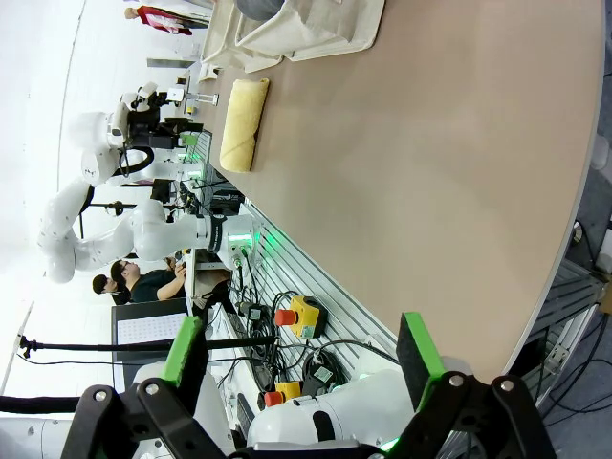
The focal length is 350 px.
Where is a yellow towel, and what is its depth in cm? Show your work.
Location: (246, 125)
Opposite edges: (225, 120), (258, 127)
Apparent size = √((258 - 225)² + (127 - 120)²) = 34 px
Real size ≈ 7.7 cm
Distance from the camera = focal length × real size / apparent size = 350 × 7.7 / 34 = 79.3 cm
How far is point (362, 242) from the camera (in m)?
0.421
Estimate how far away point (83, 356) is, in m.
3.042
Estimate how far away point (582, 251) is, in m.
0.809
